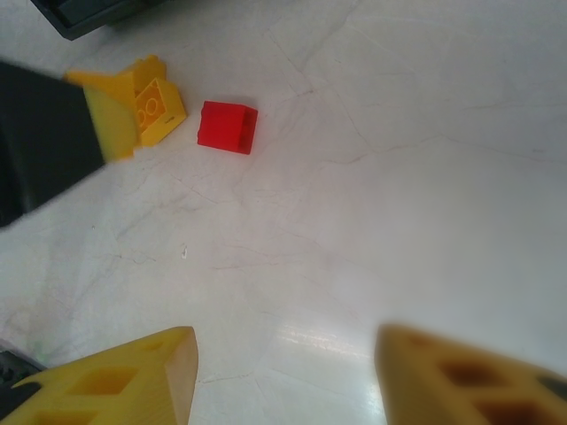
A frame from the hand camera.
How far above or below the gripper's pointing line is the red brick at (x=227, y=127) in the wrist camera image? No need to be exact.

0.02 m up

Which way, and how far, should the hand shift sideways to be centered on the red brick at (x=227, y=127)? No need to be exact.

0.04 m left

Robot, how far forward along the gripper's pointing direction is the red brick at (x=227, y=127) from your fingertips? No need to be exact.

0.17 m

